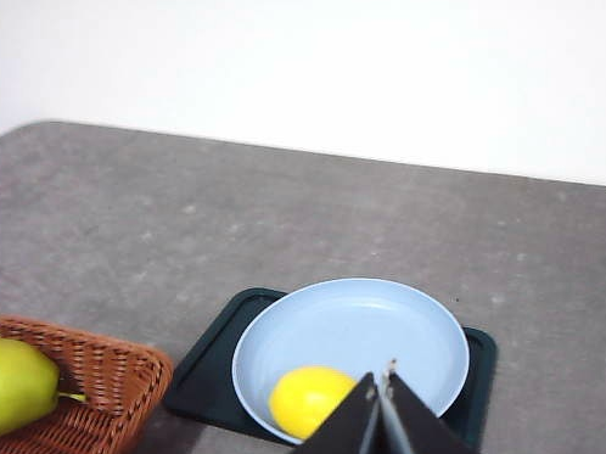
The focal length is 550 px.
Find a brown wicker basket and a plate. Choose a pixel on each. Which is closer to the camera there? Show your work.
Brown wicker basket: pixel (55, 442), depth ≈ 42.1 cm
Plate: pixel (360, 325), depth ≈ 52.0 cm
Compare the depths: 42.1 < 52.0
Answer: brown wicker basket
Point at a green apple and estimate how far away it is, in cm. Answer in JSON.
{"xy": [17, 382], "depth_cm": 40.3}
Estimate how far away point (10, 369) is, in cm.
40.4
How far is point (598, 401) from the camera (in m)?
0.46
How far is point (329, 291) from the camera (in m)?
0.54
